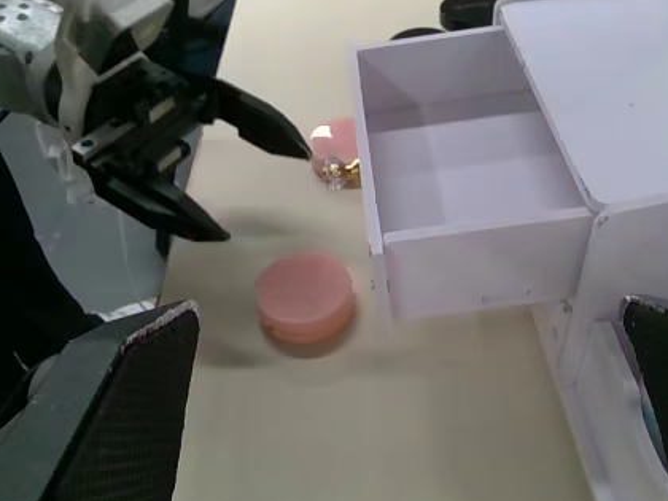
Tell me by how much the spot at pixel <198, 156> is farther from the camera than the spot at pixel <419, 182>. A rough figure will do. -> 16 cm
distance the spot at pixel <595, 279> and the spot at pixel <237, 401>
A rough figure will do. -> 18 cm
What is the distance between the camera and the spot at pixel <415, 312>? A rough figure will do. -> 25 cm
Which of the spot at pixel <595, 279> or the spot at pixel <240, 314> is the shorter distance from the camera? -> The spot at pixel <595, 279>
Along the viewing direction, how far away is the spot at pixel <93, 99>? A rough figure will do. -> 31 cm
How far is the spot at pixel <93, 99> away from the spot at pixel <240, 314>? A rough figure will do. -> 14 cm
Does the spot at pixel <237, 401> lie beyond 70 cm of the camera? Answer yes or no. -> No
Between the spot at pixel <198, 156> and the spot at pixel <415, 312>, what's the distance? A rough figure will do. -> 27 cm
